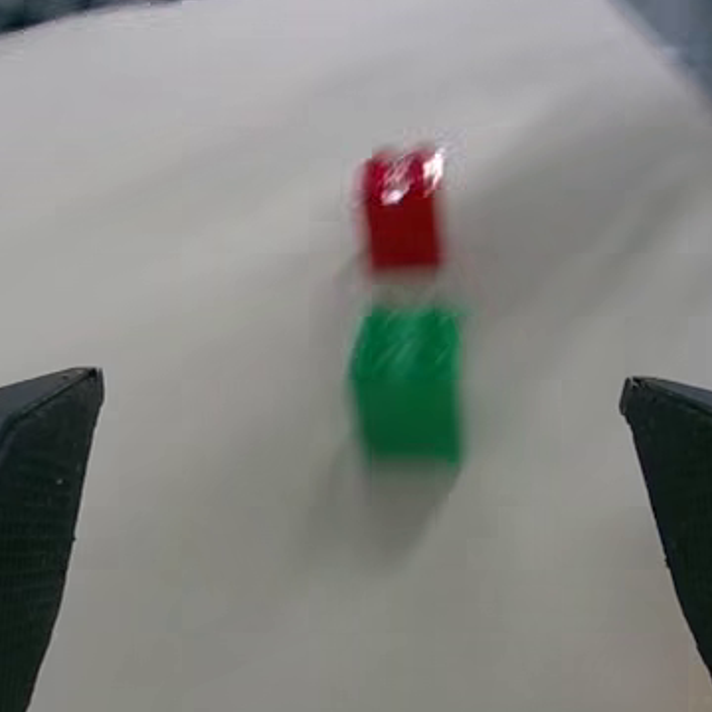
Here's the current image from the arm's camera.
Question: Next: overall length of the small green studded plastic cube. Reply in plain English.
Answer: Approximately 0.051 m.

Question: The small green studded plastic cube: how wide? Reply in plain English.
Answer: 0.033 m

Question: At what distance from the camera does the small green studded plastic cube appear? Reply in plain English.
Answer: Close to 0.241 m.

